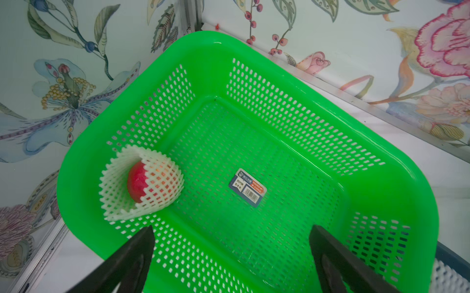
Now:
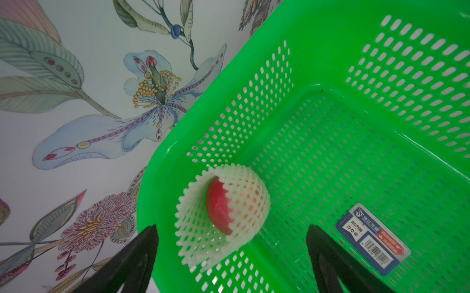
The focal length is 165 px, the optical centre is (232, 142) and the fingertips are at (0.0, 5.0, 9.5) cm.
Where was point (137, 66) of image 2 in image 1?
[48, 71]
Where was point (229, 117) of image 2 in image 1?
[143, 114]
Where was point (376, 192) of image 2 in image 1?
[249, 159]
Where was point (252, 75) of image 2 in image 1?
[159, 85]
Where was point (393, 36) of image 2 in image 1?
[239, 69]
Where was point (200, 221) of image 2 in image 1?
[120, 193]
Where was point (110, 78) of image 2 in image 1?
[17, 78]
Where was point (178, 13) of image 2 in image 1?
[92, 33]
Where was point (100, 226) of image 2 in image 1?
out of view
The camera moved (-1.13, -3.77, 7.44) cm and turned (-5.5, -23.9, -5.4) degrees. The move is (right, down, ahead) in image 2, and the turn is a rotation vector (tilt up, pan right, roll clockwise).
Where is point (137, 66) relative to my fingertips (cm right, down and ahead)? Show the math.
Same point in image 1: (48, 71)
Lens distortion: small
With the camera's turn undone = (48, 71) rotated by (5.5, 23.9, 5.4) degrees = (159, 63)
Disparity in x = 159 - 137 = 22 px
Pixels from centre = 159 - 232 = -73 px
Depth = (focal length * move right - pixels from centre * move ahead) / disparity = (165 * (-1.13) - (-73) * 7.44) / 22 = (-186.45 - (-543.12)) / 22 = 356.67 / 22 = 16.2 cm
Right of the camera ≈ -9.4 cm
Down from the camera ≈ -7.0 cm
From the fingertips = (right, down, depth) - fingertips = (-9.4, -7.0, 16.2) - (0.0, 5.0, 9.5) = (-9.4, -12.0, 6.7) cm
Between the fingers? no
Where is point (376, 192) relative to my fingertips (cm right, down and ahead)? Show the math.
Same point in image 1: (249, 159)
Lens distortion: small
With the camera's turn undone = (249, 159) rotated by (5.5, 23.9, 5.4) degrees = (325, 149)
Disparity in x = 325 - 376 = -51 px
Pixels from centre = 325 - 232 = 93 px
Depth = (focal length * move right - pixels from centre * move ahead) / disparity = (165 * (-1.13) - 93 * 7.44) / (-51) = (-186.45 - 691.92) / (-51) = -878.37 / (-51) = 17.2 cm
Right of the camera ≈ 15.1 cm
Down from the camera ≈ 4.9 cm
From the fingertips = (right, down, depth) - fingertips = (15.1, 4.9, 17.2) - (0.0, 5.0, 9.5) = (15.1, -0.1, 7.7) cm
Between the fingers? no
